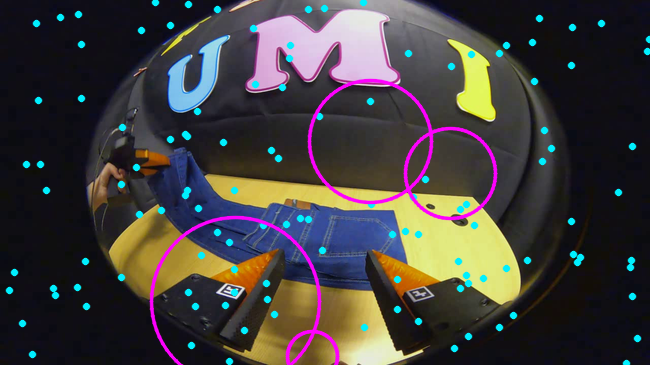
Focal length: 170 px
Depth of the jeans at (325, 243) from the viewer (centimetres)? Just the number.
27.2
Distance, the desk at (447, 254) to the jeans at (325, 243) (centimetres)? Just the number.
24.8
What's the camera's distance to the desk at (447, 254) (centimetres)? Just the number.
23.0
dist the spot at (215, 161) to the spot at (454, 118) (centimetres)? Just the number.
82.1
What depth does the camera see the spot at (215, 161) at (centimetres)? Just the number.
54.9
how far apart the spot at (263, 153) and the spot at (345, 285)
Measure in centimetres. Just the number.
45.5
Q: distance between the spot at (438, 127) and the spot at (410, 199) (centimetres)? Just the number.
24.3
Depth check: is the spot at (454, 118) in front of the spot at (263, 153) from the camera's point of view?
yes
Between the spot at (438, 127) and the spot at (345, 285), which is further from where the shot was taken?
spot at (438, 127)
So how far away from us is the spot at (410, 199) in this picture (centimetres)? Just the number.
42.7
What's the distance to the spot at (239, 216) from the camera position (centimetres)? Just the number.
34.6
